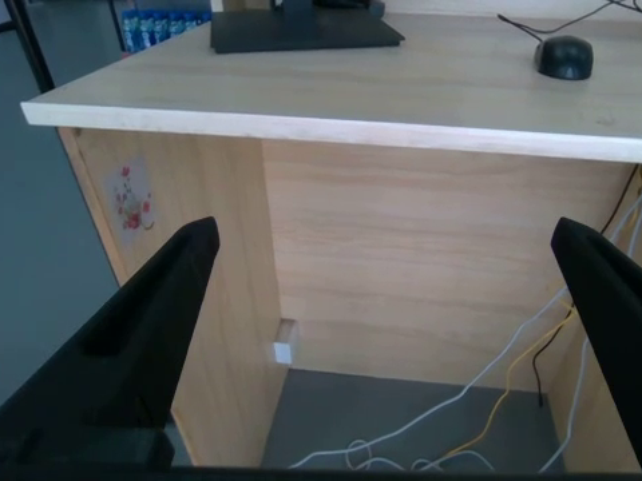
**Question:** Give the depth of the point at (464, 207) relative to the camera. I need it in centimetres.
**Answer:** 84.5 cm

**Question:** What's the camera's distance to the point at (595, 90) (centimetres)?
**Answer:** 38.4 cm

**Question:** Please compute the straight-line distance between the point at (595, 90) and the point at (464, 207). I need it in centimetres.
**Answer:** 46.7 cm

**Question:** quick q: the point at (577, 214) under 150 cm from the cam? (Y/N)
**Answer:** Y

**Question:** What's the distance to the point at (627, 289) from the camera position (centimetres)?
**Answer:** 9.7 cm

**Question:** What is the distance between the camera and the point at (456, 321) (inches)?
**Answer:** 40.4 in

